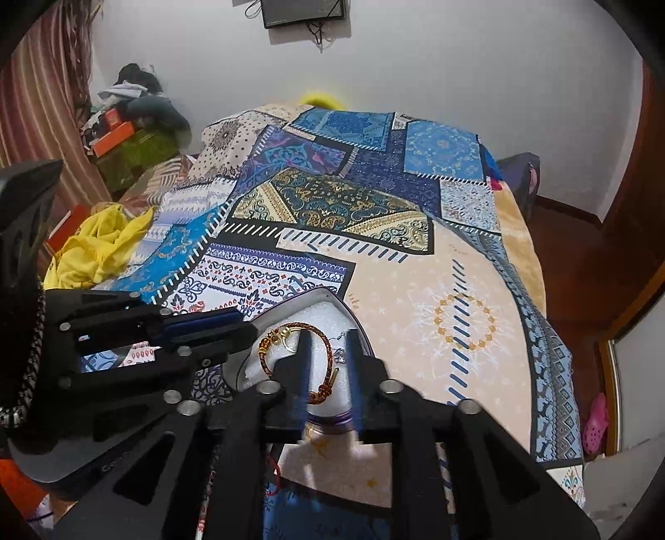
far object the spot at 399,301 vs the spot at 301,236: The spot at 301,236.
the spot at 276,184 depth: 12.4 inches.
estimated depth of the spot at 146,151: 45.9 inches.
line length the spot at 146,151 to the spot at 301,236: 61.7 inches.
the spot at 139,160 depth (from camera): 44.7 inches.
